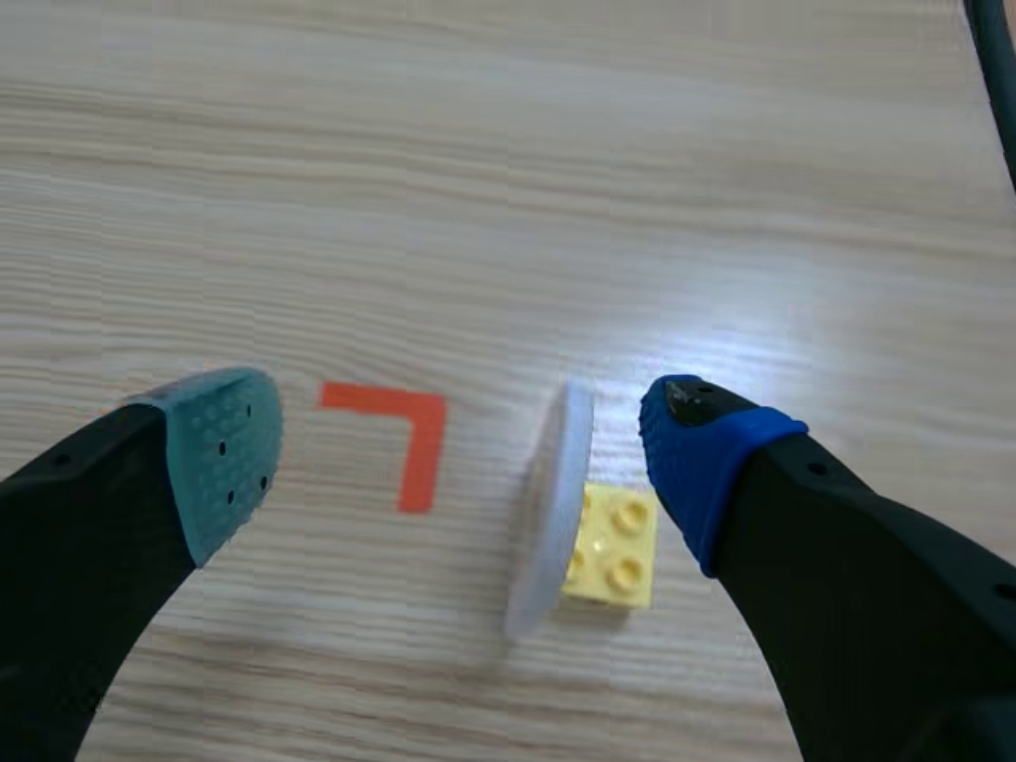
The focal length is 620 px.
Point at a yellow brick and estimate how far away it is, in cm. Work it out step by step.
Pixel: (611, 548)
Edges: (605, 602), (628, 487)
Span in pixels = sqrt((628 - 605)^2 + (602 - 487)^2) = 117 px
Real span ≈ 3.3 cm
Distance = focal length * real span / span in pixels = 620 * 3.3 / 117 = 17.5 cm
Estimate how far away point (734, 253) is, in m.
0.240
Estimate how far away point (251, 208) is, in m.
0.234
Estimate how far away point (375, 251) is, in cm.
23.0
